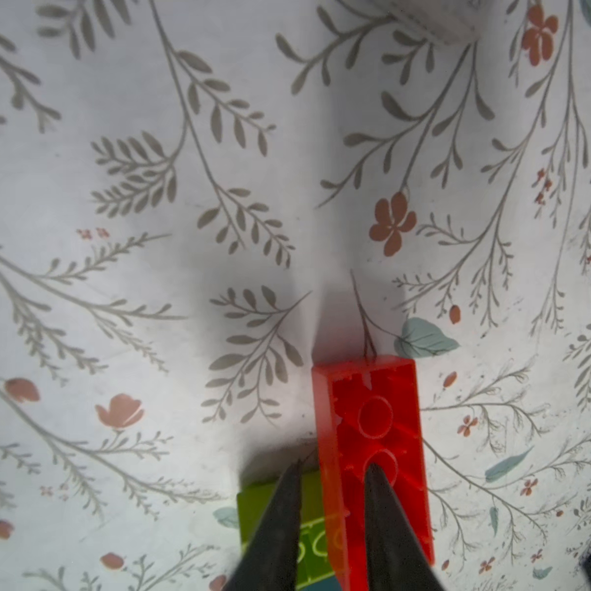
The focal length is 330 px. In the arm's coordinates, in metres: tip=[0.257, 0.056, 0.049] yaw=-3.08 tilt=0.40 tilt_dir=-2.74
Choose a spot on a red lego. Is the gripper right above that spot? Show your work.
Red lego: pixel (361, 409)
Where the gripper would land: (296, 406)
Offset right in the picture ~ 0.018 m
Offset up in the picture ~ 0.007 m
Picture right, in the arm's axes = (cos(yaw), sin(yaw)) = (cos(-3.08), sin(-3.08)) = (-0.998, -0.062)
Picture up, in the arm's axes = (-sin(yaw), cos(yaw)) = (0.062, -0.998)
Move = offset right * picture right + offset up * picture up = 0.018 * (-0.998, -0.062) + 0.007 * (0.062, -0.998) = (-0.018, -0.008) m
Target = tip + move = (0.257, 0.056) + (-0.018, -0.008) = (0.239, 0.048) m
Length of the move = sqrt((-0.018)**2 + (-0.008)**2) = 0.01970 m
Lined up (within 0.02 m)? 0.01970 < 0.02, so yes
